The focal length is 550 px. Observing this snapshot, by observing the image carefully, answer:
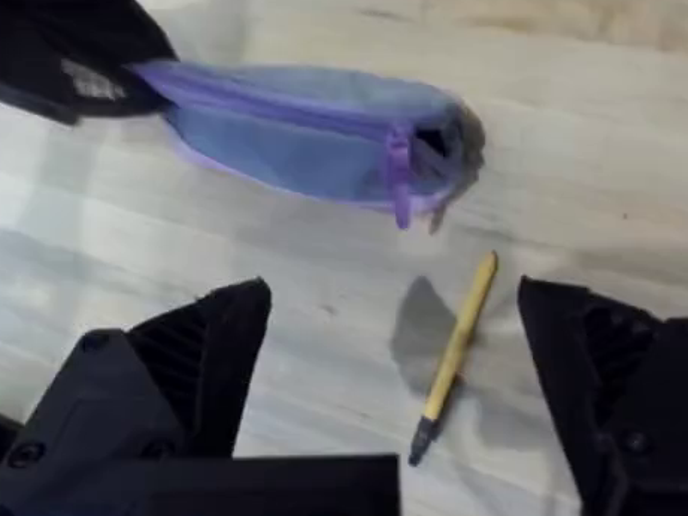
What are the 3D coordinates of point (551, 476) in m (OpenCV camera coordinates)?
(0.128, 0.135, 0.328)

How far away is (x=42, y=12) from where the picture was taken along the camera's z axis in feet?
1.00

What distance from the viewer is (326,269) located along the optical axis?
38.7 centimetres

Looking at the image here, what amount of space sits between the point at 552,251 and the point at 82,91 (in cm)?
29.4

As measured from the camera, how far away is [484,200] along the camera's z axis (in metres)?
0.35

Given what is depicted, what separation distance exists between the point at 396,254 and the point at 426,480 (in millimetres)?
150

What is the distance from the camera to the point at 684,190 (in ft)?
1.01

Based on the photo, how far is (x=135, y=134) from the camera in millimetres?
450

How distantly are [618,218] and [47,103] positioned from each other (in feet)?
1.10

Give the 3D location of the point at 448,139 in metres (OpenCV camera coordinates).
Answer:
(0.060, -0.068, 0.306)

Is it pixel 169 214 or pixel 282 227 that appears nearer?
pixel 282 227

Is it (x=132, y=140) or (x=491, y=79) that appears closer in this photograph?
(x=491, y=79)

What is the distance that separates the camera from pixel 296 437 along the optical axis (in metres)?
0.39

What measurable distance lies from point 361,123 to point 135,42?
155 mm

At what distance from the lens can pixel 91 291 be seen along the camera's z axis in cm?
45.9

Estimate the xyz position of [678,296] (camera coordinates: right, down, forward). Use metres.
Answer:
(0.197, 0.023, 0.306)

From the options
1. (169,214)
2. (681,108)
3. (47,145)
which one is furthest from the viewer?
(47,145)

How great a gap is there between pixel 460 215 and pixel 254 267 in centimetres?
15.5

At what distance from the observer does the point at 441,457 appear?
0.35m

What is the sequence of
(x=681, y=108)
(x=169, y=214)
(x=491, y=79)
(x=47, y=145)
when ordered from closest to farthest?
(x=681, y=108) < (x=491, y=79) < (x=169, y=214) < (x=47, y=145)

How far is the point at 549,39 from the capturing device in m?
0.34

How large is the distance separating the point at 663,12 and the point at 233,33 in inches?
11.77

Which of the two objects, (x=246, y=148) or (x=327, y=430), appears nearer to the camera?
(x=246, y=148)
